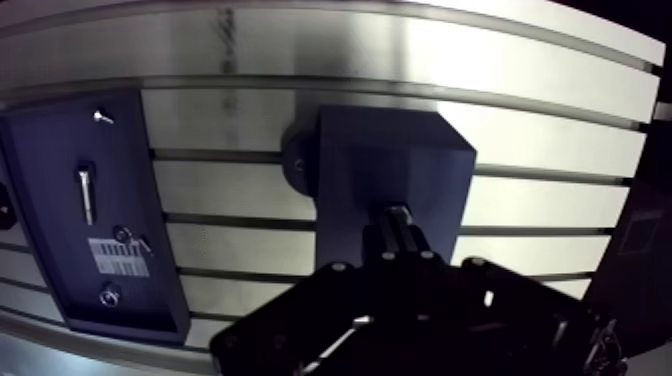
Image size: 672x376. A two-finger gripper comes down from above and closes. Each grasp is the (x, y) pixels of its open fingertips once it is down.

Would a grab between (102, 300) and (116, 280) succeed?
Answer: Yes

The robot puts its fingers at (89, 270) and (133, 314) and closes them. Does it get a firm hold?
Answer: No

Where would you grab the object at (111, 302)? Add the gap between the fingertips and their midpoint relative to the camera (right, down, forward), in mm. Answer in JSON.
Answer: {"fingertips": [[84, 285], [141, 298]], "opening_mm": 58, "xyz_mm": [-182, 87, 290]}

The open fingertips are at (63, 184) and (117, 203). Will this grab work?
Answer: Yes

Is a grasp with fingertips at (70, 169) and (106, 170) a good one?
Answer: Yes

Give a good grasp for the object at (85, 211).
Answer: [[72, 190], [108, 196]]

